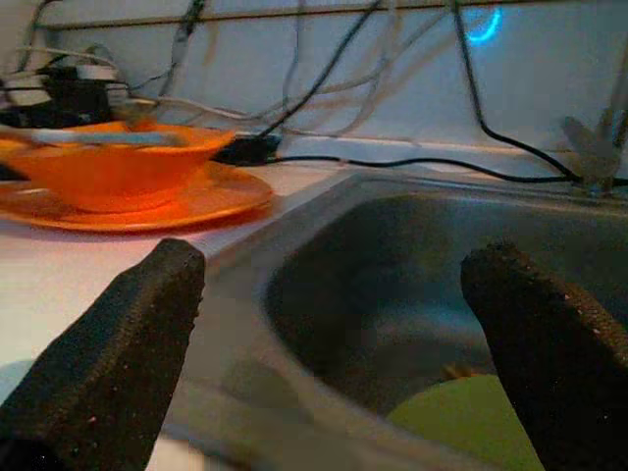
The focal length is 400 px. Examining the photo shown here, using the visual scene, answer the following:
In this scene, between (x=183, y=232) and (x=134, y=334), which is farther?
(x=183, y=232)

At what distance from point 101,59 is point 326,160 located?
0.441 m

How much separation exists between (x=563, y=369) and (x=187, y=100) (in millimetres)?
641

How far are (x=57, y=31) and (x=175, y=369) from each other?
2.774ft

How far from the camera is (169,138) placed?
0.861 feet

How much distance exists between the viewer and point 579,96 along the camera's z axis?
0.418 metres

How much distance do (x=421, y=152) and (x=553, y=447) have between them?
46.7cm

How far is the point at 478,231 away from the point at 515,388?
363 mm

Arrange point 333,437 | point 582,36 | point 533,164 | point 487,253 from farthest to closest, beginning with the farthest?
point 533,164, point 582,36, point 333,437, point 487,253

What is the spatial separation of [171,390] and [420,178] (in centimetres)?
41.5

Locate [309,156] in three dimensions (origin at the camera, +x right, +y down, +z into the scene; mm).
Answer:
(-8, -98, 534)

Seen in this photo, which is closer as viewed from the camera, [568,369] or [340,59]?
[568,369]

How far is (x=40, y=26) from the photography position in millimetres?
683

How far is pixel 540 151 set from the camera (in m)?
0.436

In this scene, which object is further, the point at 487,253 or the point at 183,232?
the point at 183,232

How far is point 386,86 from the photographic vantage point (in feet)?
1.628

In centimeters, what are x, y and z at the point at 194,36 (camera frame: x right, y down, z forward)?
(-17.9, -28.5, 58.3)

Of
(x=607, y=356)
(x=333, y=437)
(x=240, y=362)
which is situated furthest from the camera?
(x=240, y=362)

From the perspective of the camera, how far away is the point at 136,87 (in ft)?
2.159

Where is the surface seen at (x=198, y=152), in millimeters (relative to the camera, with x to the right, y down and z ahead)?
(-88, -57, 297)

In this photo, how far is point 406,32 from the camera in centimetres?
45.9

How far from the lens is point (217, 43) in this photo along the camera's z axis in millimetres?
568

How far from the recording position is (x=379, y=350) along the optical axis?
1.369 feet
